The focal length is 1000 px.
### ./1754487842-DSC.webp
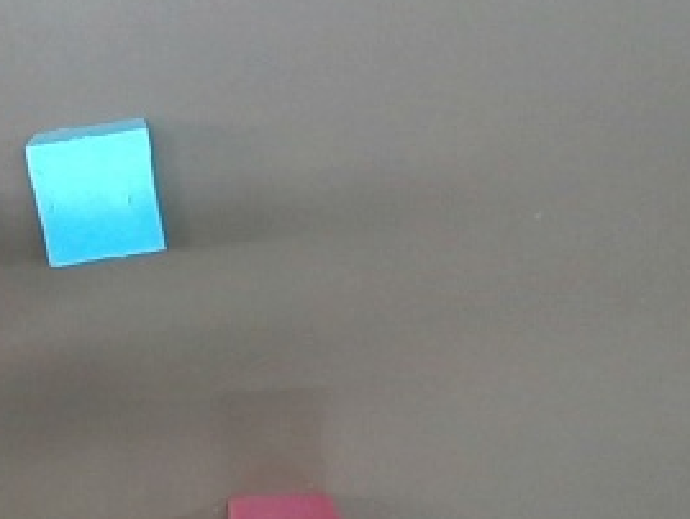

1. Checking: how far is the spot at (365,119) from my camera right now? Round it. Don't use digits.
fifty-five centimetres
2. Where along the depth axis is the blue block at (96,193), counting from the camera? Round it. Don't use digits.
forty-seven centimetres
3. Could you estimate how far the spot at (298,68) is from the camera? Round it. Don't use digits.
fifty-four centimetres
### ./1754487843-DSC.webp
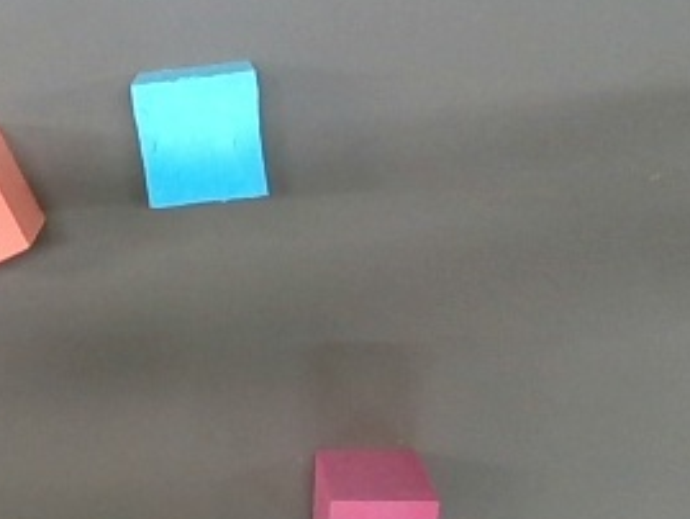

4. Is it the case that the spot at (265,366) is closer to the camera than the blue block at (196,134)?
no
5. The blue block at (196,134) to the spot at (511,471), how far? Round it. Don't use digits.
twenty-nine centimetres
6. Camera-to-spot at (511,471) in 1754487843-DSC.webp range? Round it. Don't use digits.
sixty-one centimetres
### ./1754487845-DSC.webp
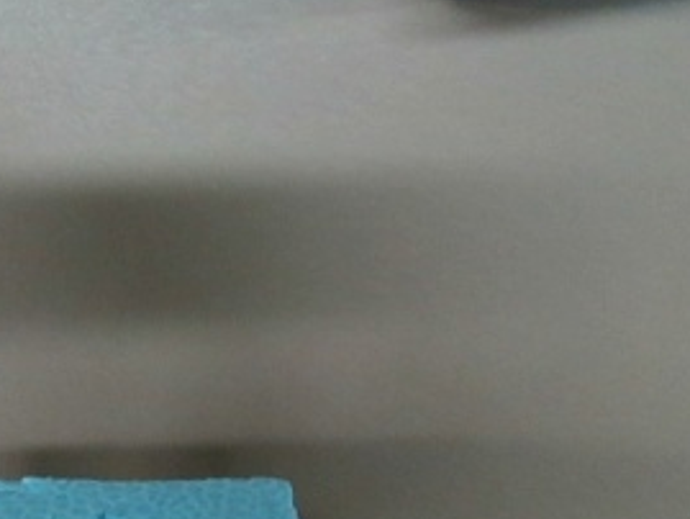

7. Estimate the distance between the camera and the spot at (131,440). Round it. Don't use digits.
twenty centimetres
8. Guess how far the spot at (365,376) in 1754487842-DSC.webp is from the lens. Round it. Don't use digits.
fifty-nine centimetres
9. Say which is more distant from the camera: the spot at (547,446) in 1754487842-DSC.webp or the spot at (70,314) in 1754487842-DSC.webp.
the spot at (547,446) in 1754487842-DSC.webp
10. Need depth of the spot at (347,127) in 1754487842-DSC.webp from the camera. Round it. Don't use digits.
fifty-five centimetres
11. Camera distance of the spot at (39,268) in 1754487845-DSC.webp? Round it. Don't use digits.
nineteen centimetres
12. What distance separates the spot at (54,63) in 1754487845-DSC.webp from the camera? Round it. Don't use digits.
nineteen centimetres
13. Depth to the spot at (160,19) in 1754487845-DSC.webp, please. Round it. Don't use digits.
nineteen centimetres
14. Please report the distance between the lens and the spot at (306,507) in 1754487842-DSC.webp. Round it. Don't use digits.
fifty-eight centimetres
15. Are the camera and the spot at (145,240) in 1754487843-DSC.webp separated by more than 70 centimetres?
no
